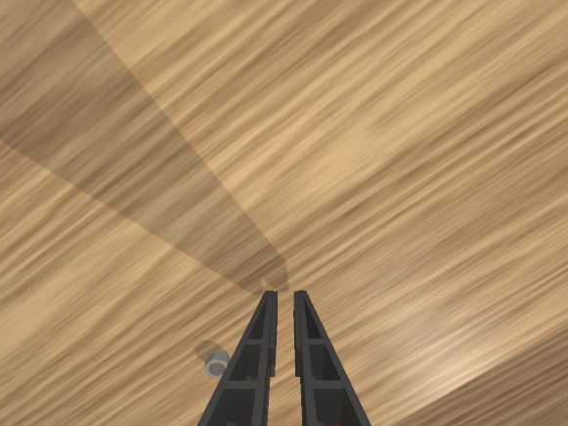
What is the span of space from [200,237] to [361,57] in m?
0.084

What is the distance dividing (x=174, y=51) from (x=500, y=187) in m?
0.127

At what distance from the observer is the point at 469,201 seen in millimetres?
101

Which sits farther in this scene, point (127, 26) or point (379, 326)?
point (379, 326)

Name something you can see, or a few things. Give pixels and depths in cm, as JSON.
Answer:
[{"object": "nut", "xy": [215, 368], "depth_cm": 11.2}]

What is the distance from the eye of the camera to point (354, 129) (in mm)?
91

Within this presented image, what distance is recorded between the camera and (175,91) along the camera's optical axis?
0.085m

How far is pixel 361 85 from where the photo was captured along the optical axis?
0.088 m

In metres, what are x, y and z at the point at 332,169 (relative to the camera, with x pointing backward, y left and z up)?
(-0.094, -0.018, 0.016)

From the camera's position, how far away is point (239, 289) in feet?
0.344

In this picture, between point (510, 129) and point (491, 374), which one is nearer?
point (510, 129)

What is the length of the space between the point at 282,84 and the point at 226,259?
6.6cm

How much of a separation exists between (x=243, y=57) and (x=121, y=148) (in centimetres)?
5.0

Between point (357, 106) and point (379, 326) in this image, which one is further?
point (379, 326)

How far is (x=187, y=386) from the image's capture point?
116 millimetres

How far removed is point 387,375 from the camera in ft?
0.398

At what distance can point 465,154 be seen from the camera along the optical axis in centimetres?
9.6

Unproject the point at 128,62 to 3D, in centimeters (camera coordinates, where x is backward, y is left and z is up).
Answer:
(-8.2, 4.8, 4.6)
